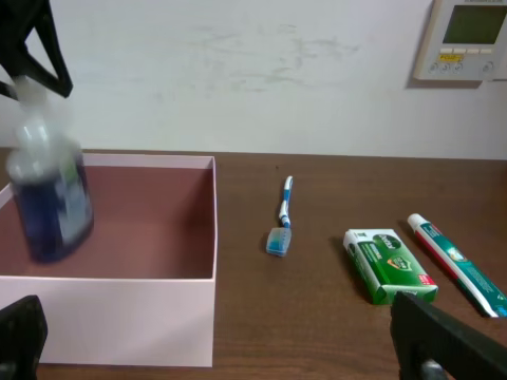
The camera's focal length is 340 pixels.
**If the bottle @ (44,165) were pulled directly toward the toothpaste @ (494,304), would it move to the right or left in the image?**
right

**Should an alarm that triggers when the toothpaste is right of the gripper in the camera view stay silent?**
no

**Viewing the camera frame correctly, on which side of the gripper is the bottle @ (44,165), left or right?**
left

